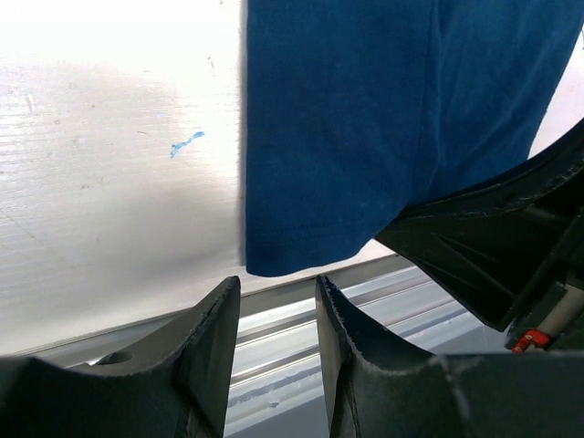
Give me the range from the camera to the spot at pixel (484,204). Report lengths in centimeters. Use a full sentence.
The spot at pixel (484,204) appears at a camera distance of 15.4 centimeters.
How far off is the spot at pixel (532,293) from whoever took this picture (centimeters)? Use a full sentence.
The camera is separated from the spot at pixel (532,293) by 14.7 centimeters.
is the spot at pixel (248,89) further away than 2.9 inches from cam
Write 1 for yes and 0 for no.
1
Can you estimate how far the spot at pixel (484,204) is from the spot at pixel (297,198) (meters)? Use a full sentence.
Going straight from the spot at pixel (297,198) to the spot at pixel (484,204) covers 0.084 meters.
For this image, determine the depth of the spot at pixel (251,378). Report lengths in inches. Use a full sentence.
From the viewpoint of this photo, the spot at pixel (251,378) is 8.3 inches away.
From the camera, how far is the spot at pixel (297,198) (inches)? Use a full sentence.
The spot at pixel (297,198) has a depth from the camera of 6.7 inches.
